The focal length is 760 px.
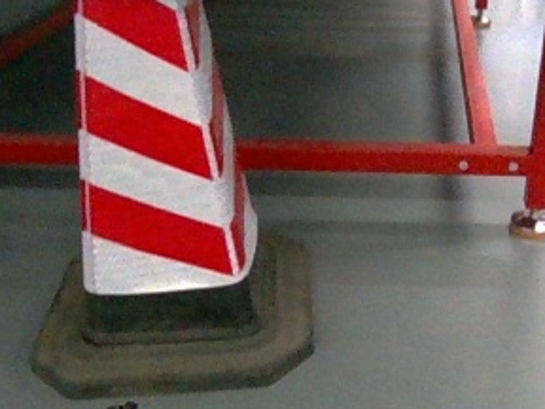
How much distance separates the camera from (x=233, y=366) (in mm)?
951

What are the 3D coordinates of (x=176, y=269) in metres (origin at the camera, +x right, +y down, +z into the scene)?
(-0.117, 0.083, 0.968)

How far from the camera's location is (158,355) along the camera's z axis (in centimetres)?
97.7

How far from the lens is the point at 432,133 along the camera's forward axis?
1659 mm

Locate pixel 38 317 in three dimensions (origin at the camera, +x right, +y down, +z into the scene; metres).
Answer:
(-0.332, 0.164, 1.130)

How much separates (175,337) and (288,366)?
0.497 feet

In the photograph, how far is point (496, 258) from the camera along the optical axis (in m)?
1.19

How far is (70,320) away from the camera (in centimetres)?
105.7

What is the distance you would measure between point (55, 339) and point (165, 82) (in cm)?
37.9

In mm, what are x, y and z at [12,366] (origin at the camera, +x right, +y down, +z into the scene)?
(-338, 215, 1034)

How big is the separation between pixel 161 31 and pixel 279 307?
402 mm

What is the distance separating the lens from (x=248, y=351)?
972mm

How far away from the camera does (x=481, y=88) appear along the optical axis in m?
1.49

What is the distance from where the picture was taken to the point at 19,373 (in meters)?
1.02

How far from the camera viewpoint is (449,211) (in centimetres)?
133.5
